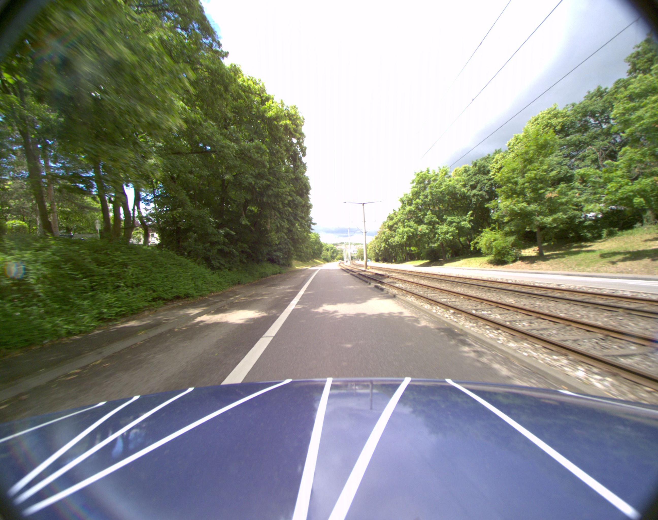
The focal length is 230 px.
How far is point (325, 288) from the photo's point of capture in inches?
546

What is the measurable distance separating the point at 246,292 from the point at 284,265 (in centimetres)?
2339

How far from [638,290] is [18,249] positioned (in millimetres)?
20434

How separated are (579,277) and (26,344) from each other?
22397 millimetres

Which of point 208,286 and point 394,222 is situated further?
point 394,222

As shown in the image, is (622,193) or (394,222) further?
(394,222)

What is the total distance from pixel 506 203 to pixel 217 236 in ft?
73.1

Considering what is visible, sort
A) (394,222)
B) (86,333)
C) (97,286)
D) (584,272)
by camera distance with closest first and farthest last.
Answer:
(86,333) → (97,286) → (584,272) → (394,222)

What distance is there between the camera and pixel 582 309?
6446 mm

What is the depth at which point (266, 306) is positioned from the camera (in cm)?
891

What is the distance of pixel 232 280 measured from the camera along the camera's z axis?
14080 mm

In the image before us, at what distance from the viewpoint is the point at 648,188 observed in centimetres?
1181

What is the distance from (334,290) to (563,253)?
2511 centimetres

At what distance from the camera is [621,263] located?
1412cm

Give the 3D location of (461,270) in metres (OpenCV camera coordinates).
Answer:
(13.15, 0.79, 23.13)

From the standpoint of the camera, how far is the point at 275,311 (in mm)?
8005

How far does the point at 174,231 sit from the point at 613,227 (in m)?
40.8

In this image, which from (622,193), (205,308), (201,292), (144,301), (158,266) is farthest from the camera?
(622,193)

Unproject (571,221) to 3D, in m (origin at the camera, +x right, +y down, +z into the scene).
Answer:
(23.70, -4.02, 22.67)

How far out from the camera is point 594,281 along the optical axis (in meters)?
11.7

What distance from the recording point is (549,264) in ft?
59.5

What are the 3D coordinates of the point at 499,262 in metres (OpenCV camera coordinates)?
(16.75, -0.03, 22.86)
